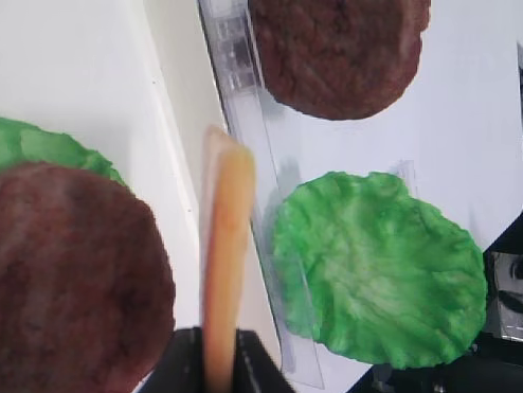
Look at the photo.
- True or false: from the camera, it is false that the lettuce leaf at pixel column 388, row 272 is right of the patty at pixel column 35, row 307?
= false
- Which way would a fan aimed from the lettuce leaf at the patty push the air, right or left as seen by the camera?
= left
